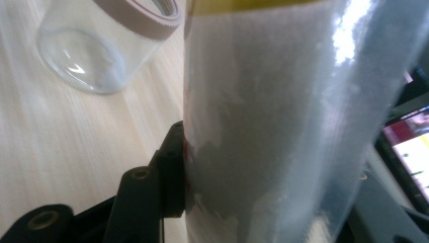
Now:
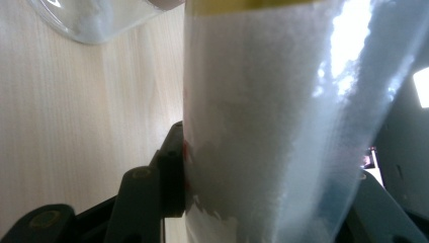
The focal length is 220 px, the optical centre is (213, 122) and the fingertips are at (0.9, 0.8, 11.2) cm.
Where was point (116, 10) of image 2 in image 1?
[125, 56]
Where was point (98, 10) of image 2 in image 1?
[111, 62]
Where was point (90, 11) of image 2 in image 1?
[105, 66]
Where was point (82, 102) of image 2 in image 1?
[118, 144]
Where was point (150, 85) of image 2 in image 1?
[173, 112]
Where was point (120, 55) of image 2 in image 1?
[140, 93]
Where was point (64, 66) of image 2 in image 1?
[95, 117]
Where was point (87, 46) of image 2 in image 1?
[110, 95]
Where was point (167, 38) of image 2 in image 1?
[177, 66]
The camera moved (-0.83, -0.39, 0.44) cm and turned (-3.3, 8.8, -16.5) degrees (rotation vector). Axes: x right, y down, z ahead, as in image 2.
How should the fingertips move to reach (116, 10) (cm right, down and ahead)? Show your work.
Match in image 1: (125, 56)
Lens distortion: small
Corrected for the turn = (125, 56) rotated by (3.3, -8.8, 16.5) degrees = (108, 7)
Parallax in x = 108 − 116 = -8 px, too small to triangulate
Depth by eye ≈ 14.9 cm
Right of the camera = (x − centre x) × depth / focal length = (116 − 213) × 14.9 / 220 = -6.6 cm
Down from the camera = (y − centre y) × depth / focal length = (10 − 122) × 14.9 / 220 = -7.6 cm
Offset = (right, down, depth) − fingertips = (-6.6, -7.6, 14.9) − (0.9, 0.8, 11.2) = (-7.5, -8.4, 3.7) cm
If I closed now, would that point be between the fingertips? no
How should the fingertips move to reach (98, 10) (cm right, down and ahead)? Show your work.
Match in image 1: (111, 62)
Lens distortion: small
Corrected for the turn = (111, 62) rotated by (3.3, -8.8, 16.5) degrees = (90, 8)
Parallax in x = 90 − 98 = -8 px, too small to triangulate
Depth by eye ≈ 14.7 cm
Right of the camera = (x − centre x) × depth / focal length = (98 − 213) × 14.7 / 220 = -7.7 cm
Down from the camera = (y − centre y) × depth / focal length = (10 − 122) × 14.7 / 220 = -7.5 cm
Offset = (right, down, depth) − fingertips = (-7.7, -7.5, 14.7) − (0.9, 0.8, 11.2) = (-8.6, -8.3, 3.5) cm
If I closed now, would that point be between the fingertips? no
